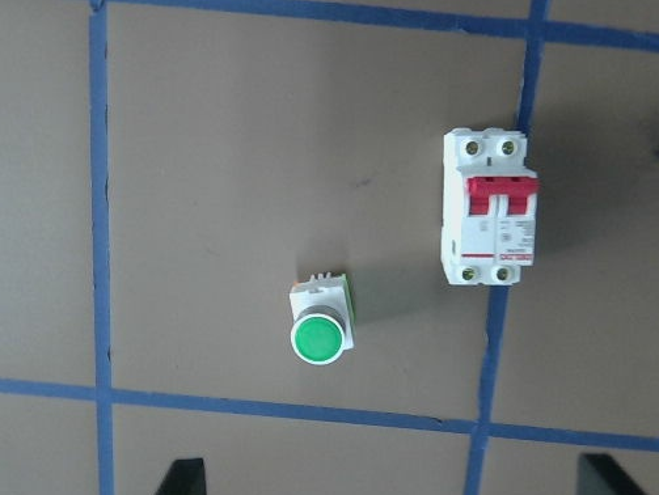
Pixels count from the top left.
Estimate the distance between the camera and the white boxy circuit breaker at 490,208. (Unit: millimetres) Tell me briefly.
277 mm from the camera.

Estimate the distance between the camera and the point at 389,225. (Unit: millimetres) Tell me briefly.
351 mm from the camera.

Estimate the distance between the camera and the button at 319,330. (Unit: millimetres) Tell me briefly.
307 mm from the camera.

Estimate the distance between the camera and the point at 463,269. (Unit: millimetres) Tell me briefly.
308 mm from the camera.

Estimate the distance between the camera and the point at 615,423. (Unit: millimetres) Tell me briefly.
369 mm from the camera.

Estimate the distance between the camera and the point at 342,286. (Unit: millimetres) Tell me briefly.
330 mm from the camera.

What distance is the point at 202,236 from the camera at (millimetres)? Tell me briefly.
The depth is 359 mm.

